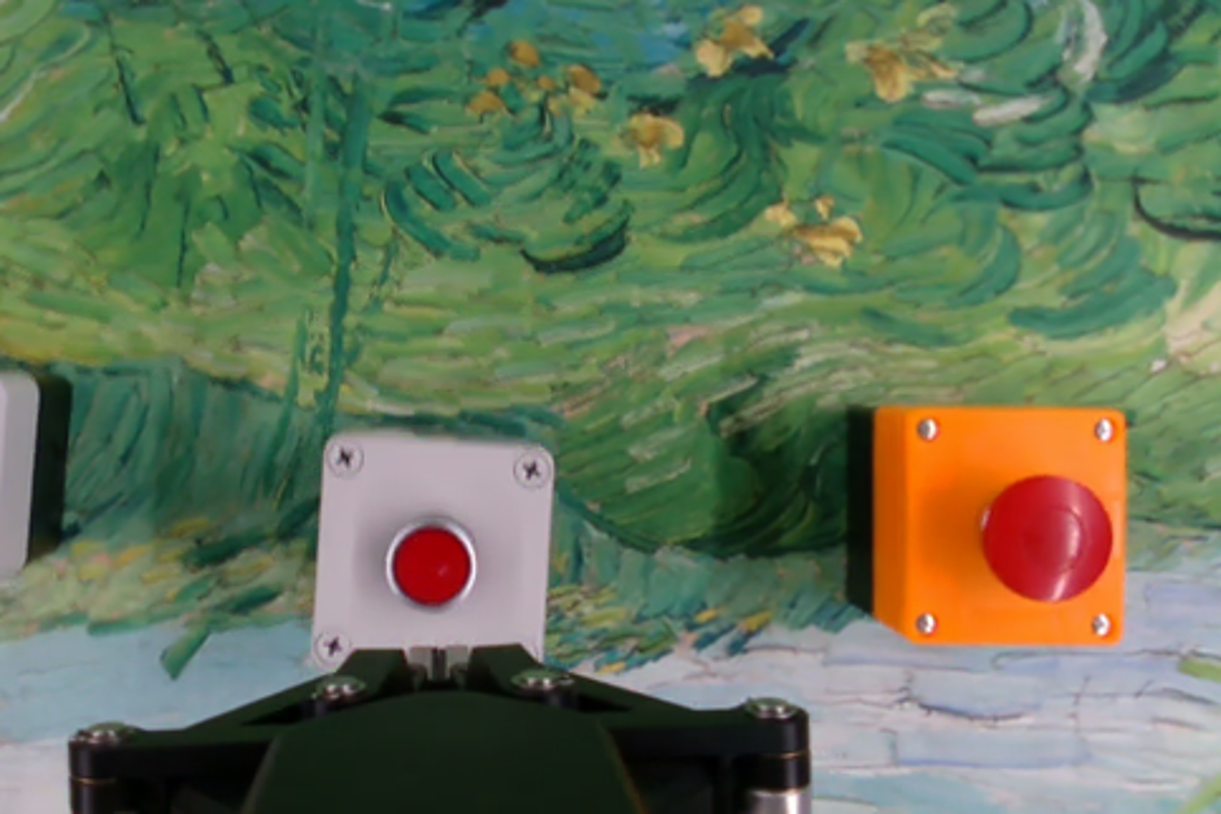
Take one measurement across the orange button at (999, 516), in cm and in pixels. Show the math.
Actual size ≈ 7.8 cm
Edges: (999, 408), (999, 643)
Size in pixels = 643 - 408 = 235 px
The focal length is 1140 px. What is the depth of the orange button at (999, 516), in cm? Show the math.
Distance from the camera = focal length * actual size / size in pixels = 1140 * 7.8 / 235 = 37.8 cm
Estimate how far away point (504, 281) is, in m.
0.445
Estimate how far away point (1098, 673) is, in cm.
44.1
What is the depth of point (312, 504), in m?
0.446
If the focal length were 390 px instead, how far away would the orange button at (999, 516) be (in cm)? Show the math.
Distance from the camera = focal length * actual size / size in pixels = 390 * 7.8 / 235 = 12.9 cm
